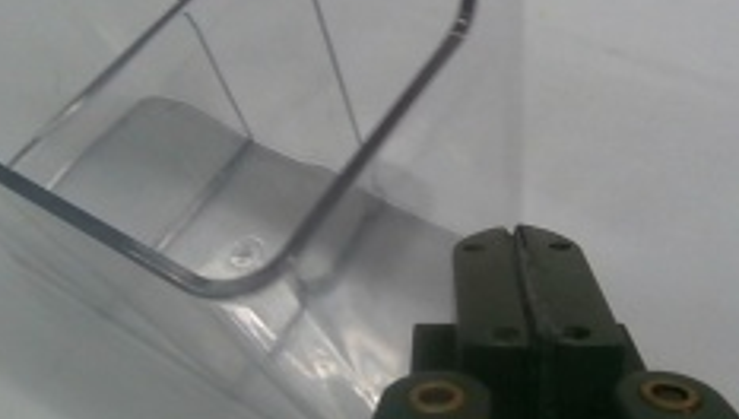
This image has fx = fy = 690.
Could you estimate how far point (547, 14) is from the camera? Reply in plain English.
Point (547, 14) is at a depth of 20.7 cm.
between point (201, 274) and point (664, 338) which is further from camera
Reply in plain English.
As for point (201, 274) and point (664, 338), the farther away is point (201, 274).
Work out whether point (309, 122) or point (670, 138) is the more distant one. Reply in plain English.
Between point (309, 122) and point (670, 138), the one lying at greater depth is point (309, 122).
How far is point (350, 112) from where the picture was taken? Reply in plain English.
The depth at point (350, 112) is 20.0 cm.
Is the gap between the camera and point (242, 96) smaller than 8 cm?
No.
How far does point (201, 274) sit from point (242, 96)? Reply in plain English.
Measured point to point, point (242, 96) and point (201, 274) are 6.0 cm apart.
